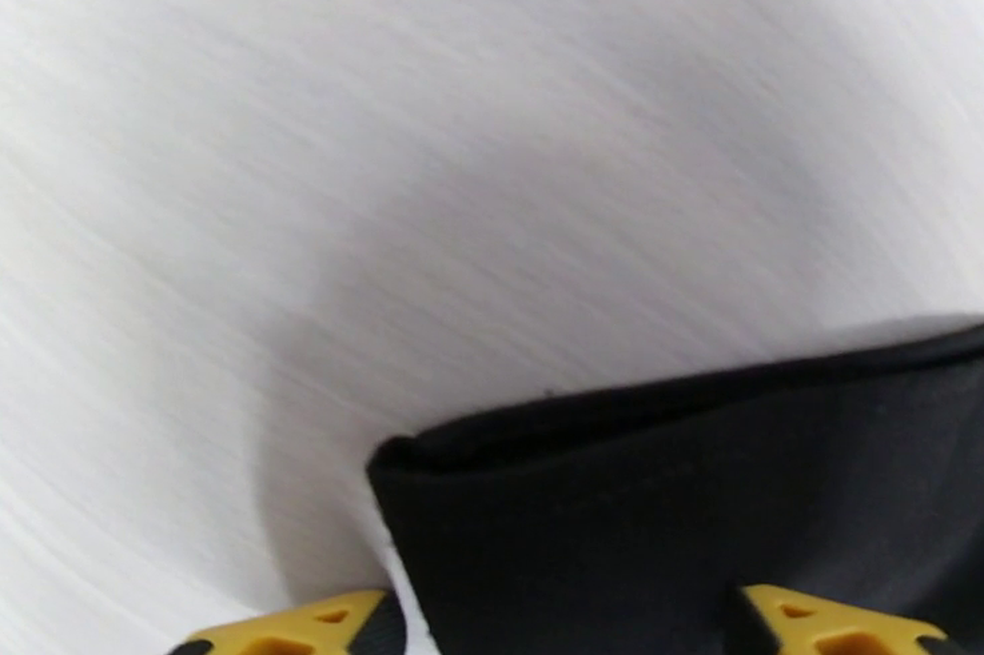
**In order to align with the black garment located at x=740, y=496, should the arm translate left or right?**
My answer: right.

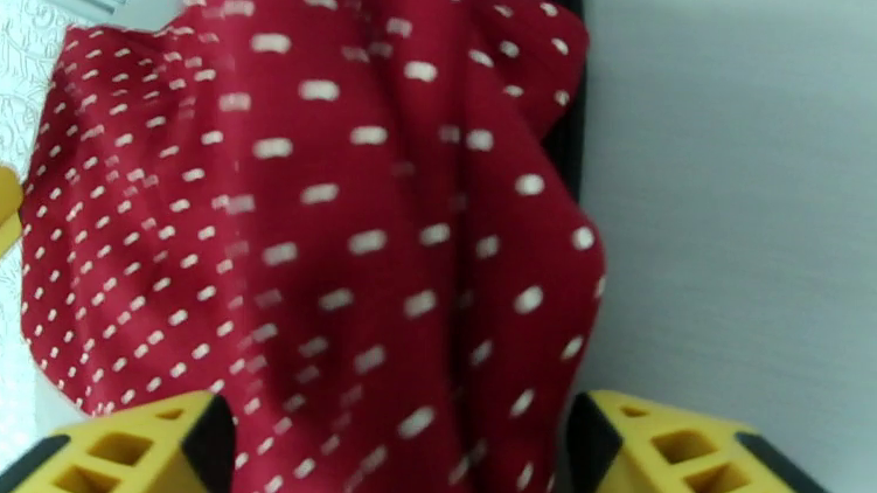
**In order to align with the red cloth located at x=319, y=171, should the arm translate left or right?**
My answer: left.

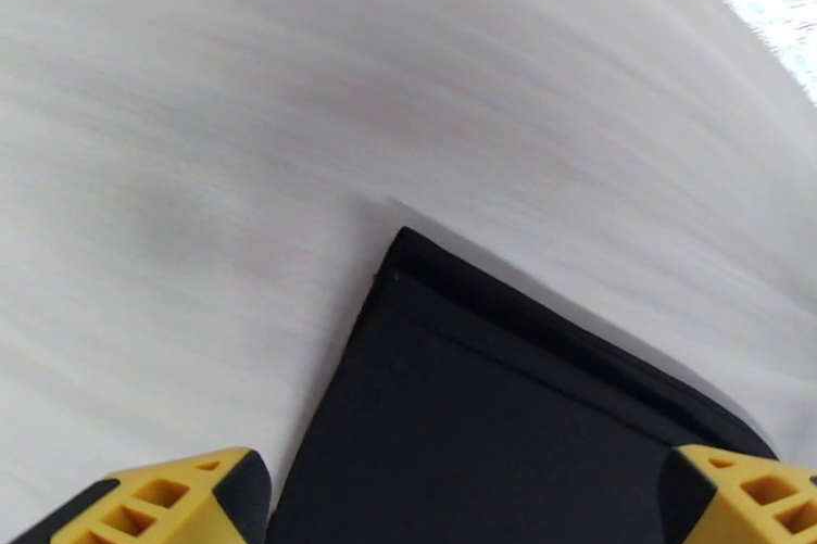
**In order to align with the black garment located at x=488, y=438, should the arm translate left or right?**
My answer: right.

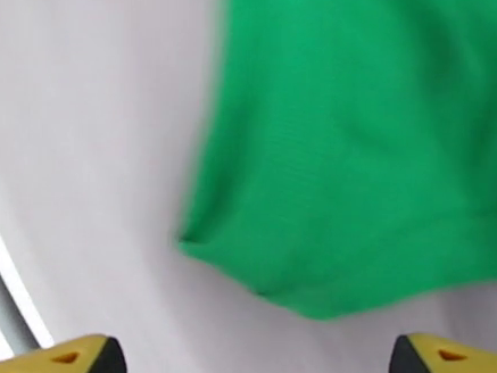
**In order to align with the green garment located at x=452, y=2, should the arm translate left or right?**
My answer: right.

